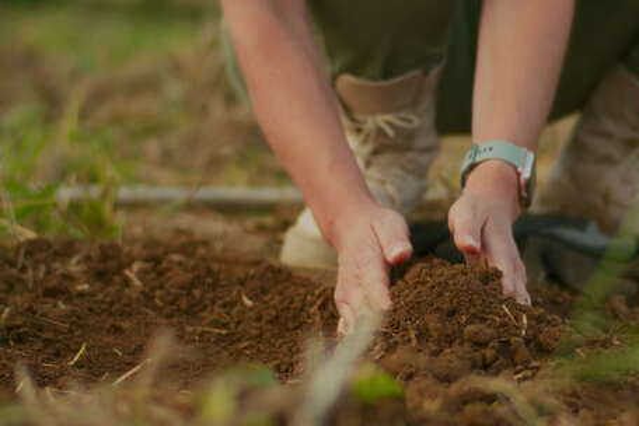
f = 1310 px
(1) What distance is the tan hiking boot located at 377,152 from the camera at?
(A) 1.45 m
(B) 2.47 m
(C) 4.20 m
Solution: A
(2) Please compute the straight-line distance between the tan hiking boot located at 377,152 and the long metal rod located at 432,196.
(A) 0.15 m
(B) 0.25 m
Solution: B
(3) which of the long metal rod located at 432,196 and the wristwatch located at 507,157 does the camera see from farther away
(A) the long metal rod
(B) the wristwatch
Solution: A
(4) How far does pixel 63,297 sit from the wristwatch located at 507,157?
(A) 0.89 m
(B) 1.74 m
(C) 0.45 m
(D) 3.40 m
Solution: C
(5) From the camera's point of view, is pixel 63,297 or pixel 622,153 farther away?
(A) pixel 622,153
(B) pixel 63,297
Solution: A
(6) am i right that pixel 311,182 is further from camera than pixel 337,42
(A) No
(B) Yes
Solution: A
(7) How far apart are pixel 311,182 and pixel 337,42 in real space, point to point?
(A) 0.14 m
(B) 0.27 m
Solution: B
